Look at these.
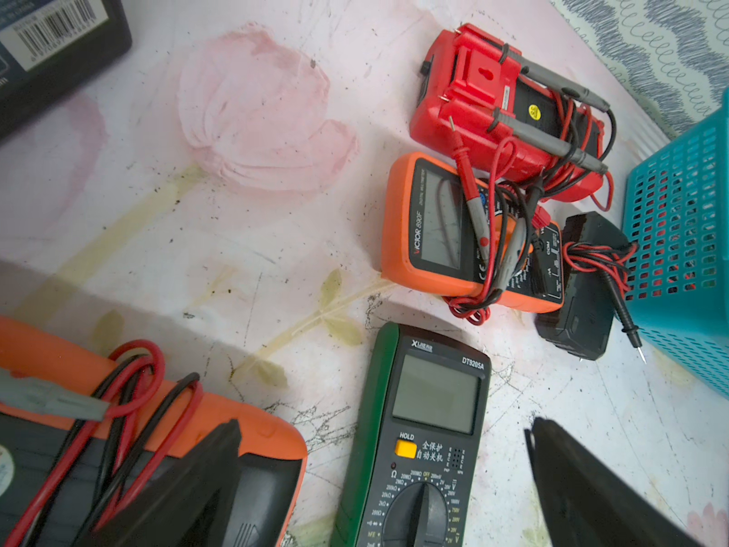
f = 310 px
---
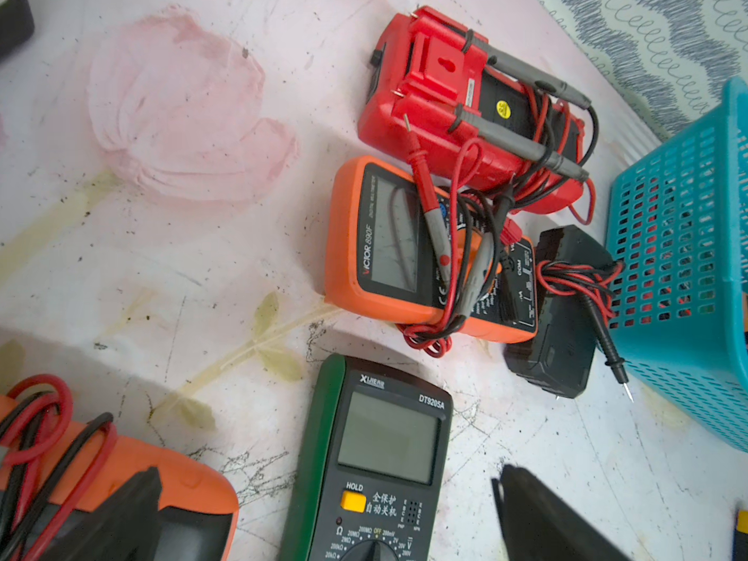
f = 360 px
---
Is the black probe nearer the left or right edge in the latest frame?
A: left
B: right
B

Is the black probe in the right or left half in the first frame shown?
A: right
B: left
A

